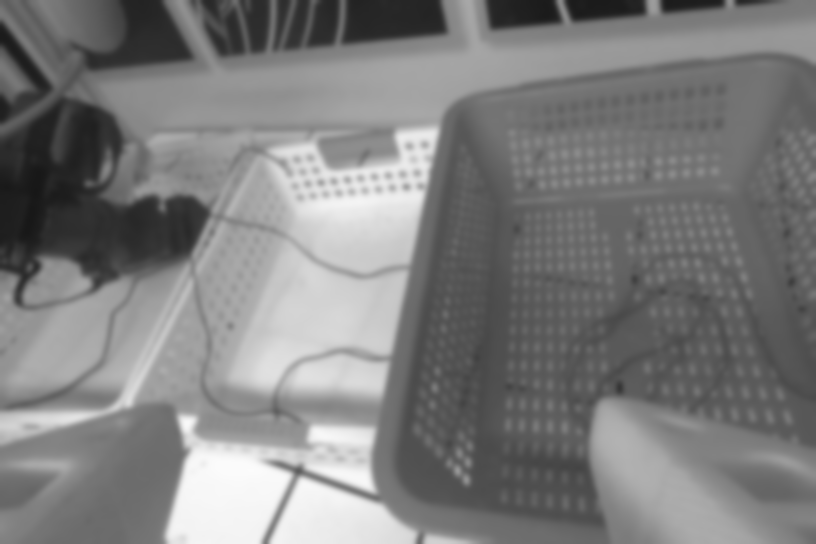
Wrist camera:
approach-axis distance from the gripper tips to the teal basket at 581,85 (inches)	14.7
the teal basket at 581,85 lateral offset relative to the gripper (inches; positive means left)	-6.4
